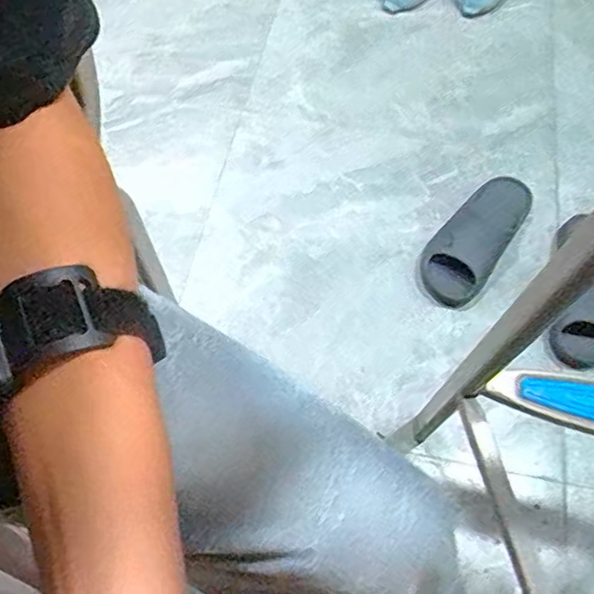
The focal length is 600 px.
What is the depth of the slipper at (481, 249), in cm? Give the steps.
Edges: (516, 179), (435, 301)
Actual size across the line of sight: about 24.1 cm
Apparent size = sqrt((516 - 435)^2 + (301 - 179)^2) = 146 px
Depth = focal length * actual size / apparent size = 600 * 24.1 / 146 = 99.0 cm
